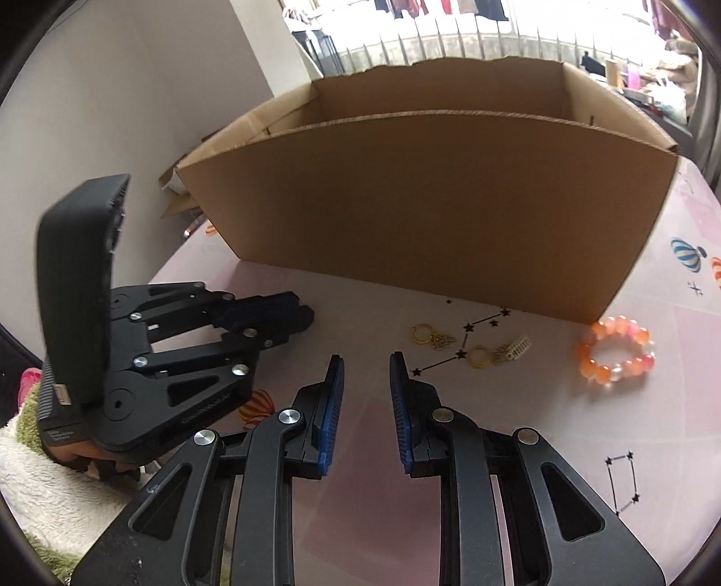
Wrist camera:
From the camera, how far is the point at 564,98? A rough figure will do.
approx. 5 in
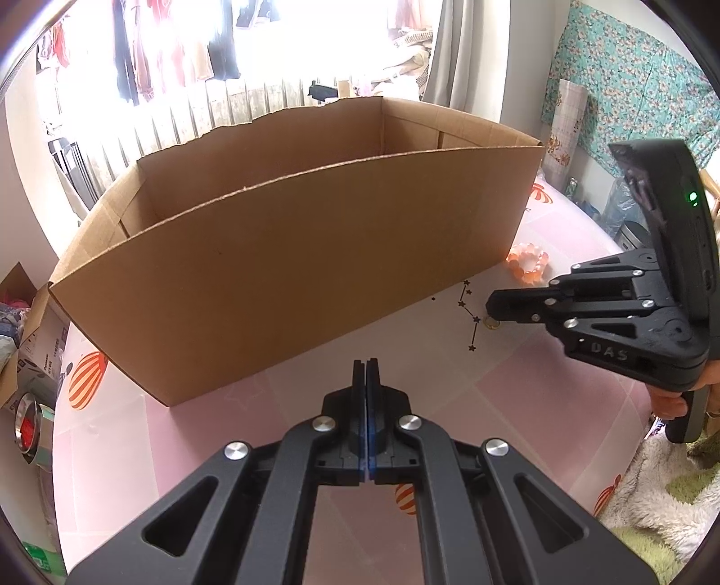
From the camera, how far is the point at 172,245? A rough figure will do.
approx. 3 in
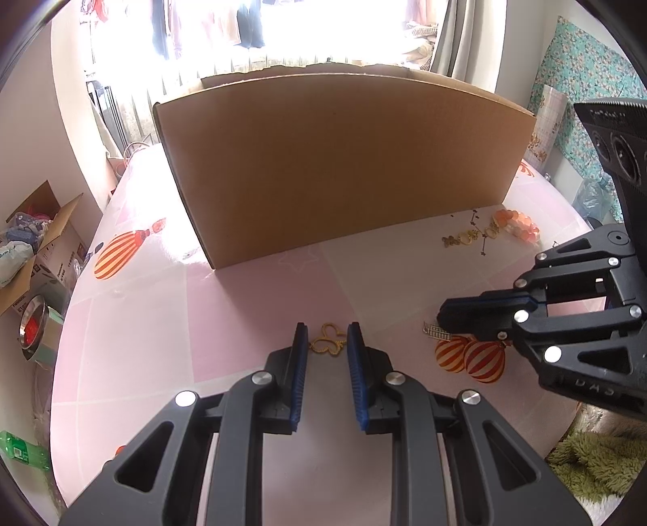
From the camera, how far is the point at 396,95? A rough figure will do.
approx. 4 in
